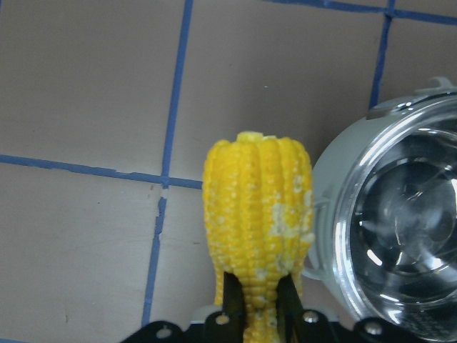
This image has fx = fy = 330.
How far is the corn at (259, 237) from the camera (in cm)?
15.3
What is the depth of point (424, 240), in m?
0.363
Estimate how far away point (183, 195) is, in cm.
40.7
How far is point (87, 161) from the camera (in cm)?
40.9
